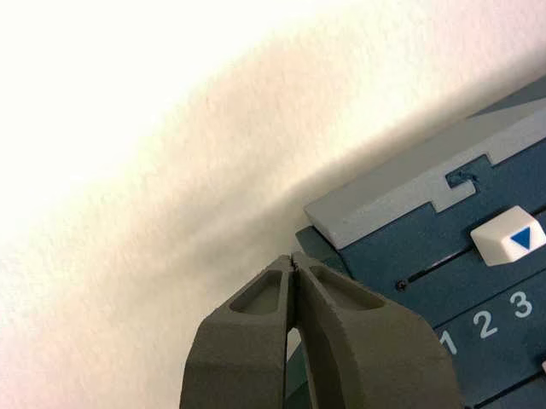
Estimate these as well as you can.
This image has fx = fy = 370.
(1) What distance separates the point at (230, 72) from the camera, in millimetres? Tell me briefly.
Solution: The point at (230, 72) has a depth from the camera of 201 millimetres.
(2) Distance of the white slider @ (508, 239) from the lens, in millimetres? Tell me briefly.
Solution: In camera coordinates, the white slider @ (508, 239) has a depth of 138 millimetres.
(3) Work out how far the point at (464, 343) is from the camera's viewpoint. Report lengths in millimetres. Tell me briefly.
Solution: The point at (464, 343) lies at roughly 157 millimetres from the camera.
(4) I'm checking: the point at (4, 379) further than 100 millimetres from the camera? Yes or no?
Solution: Yes.
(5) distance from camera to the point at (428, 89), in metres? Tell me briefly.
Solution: Measured from the camera, the point at (428, 89) is 0.207 metres away.
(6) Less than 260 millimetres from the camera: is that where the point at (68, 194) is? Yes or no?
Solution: Yes.
